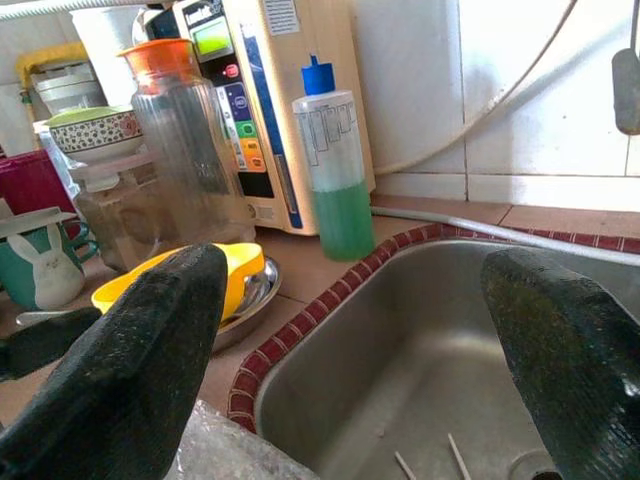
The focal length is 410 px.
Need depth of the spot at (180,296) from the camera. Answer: 7.1 centimeters
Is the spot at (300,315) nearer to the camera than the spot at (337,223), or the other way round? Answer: The spot at (300,315)
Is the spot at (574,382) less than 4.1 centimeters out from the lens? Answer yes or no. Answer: No
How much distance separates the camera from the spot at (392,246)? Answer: 44.5 centimeters
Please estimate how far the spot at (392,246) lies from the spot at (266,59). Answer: 23.2 centimeters
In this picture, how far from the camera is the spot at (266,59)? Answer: 38.2 centimeters
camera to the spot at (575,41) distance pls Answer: 37.2 centimeters
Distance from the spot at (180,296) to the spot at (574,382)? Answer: 6.9 centimeters
